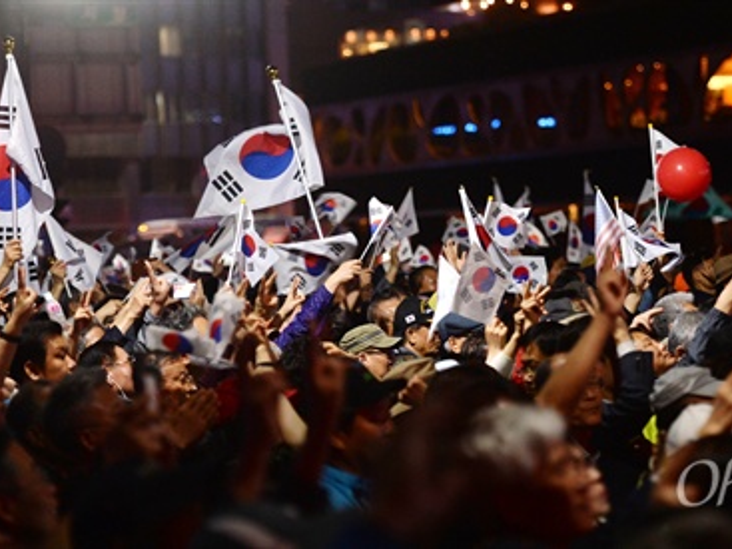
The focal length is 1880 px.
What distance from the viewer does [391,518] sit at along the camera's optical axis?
388 cm

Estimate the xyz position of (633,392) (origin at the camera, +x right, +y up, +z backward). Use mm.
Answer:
(1097, -483, -7711)

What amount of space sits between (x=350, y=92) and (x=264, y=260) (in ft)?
113

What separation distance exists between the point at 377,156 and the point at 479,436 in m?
43.5

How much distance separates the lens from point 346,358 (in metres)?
9.14

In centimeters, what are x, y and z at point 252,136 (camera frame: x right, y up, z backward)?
(-89, 108, -1478)

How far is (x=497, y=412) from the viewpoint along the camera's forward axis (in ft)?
14.4

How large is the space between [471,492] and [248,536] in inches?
20.0

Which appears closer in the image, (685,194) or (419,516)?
(419,516)

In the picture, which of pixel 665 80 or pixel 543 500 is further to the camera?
pixel 665 80

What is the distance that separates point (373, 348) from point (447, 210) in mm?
33331

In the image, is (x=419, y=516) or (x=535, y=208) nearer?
(x=419, y=516)

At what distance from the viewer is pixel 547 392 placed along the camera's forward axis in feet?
21.4

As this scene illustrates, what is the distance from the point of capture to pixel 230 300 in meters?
7.00

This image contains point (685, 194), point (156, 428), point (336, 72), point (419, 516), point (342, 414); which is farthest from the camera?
point (336, 72)

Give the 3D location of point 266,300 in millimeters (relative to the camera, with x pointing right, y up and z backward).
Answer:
(-572, -149, -10824)

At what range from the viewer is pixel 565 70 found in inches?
1544

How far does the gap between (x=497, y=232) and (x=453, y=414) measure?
513 inches

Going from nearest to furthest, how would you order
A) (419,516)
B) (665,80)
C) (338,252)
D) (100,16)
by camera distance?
(419,516) → (338,252) → (665,80) → (100,16)

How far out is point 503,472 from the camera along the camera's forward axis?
4200mm

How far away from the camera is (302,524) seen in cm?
405

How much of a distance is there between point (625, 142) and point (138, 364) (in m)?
29.3

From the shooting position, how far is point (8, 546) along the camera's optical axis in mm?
5404
